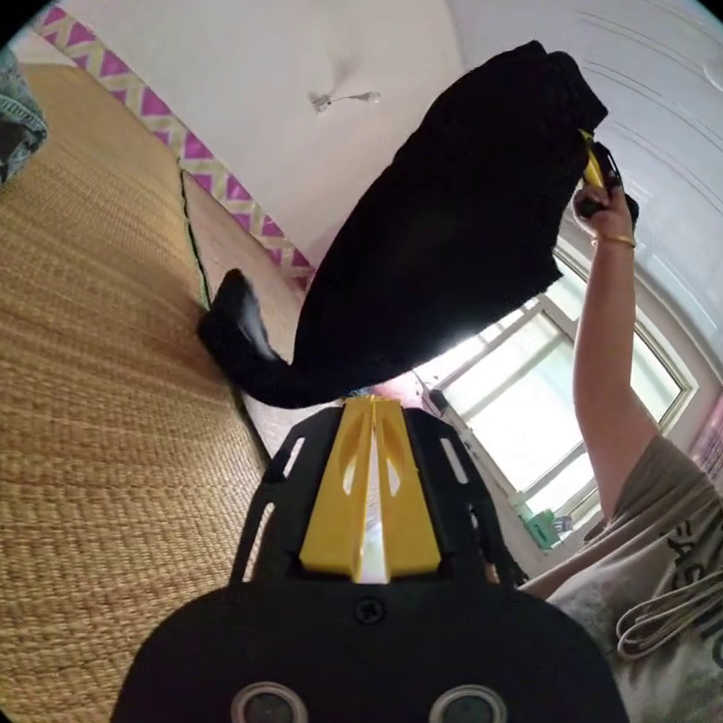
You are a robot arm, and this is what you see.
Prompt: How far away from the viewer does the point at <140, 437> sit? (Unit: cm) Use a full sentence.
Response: The point at <140, 437> appears at a camera distance of 22.3 centimeters.

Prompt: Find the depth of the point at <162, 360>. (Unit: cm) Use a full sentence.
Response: The camera is separated from the point at <162, 360> by 33.0 centimeters.

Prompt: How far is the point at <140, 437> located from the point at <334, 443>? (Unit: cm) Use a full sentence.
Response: The real-world distance between the point at <140, 437> and the point at <334, 443> is approximately 25.2 centimeters.

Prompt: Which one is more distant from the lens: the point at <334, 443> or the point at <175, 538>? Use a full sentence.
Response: Checking the point at <334, 443> against the point at <175, 538>, the farther from the camera turns out to be the point at <175, 538>.

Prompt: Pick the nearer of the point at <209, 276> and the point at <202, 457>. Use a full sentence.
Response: From the camera's viewpoint, the closer of the point at <209, 276> and the point at <202, 457> is the point at <202, 457>.

